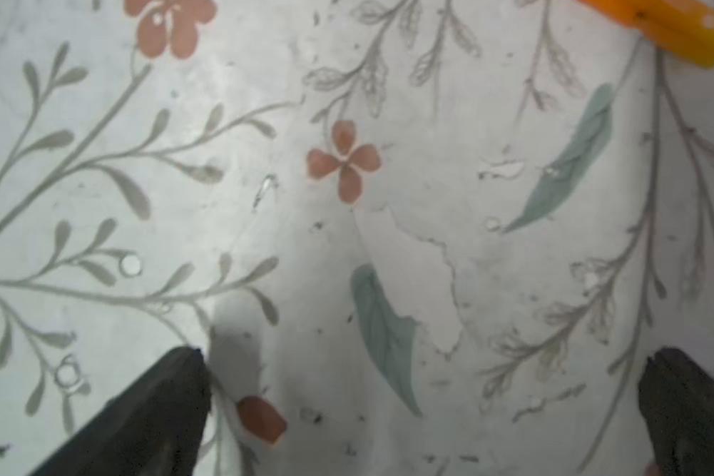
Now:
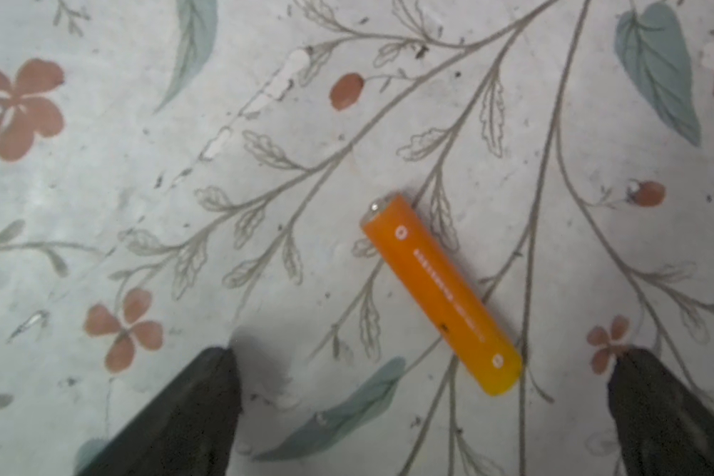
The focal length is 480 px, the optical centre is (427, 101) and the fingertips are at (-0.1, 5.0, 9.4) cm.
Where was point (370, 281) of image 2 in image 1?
[544, 24]
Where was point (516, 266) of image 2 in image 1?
out of view
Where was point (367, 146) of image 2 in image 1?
out of view
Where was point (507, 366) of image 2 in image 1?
out of view
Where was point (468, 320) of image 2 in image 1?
out of view
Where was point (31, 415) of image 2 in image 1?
[298, 267]
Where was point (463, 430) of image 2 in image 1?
[695, 128]
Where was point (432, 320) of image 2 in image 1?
[623, 22]
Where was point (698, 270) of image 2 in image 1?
out of view
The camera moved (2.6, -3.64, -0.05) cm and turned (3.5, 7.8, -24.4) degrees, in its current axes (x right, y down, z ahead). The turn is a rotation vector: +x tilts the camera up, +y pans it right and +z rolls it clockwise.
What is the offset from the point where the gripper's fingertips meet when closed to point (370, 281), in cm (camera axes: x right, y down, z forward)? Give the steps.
In image 1: (544, 24)
Lens distortion: small, but non-square pixels can throw off triangulation
Depth by eye ≈ 10.3 cm
Right of the camera ≈ -1.2 cm
Down from the camera ≈ 3.6 cm
Offset = (right, down, depth) − fingertips = (-1.2, 3.6, 10.3) − (-0.1, 5.0, 9.4) = (-1.1, -1.4, 0.9) cm
If I closed now, would that point be between the fingertips? maybe
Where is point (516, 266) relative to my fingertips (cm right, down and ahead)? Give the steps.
In image 1: out of view, so can't triangulate
Depth by eye ≈ 10.6 cm
Right of the camera ≈ 2.0 cm
Down from the camera ≈ 3.4 cm
Offset = (right, down, depth) − fingertips = (2.0, 3.4, 10.6) − (-0.1, 5.0, 9.4) = (2.1, -1.6, 1.2) cm
If I closed now, would that point be between the fingertips? no
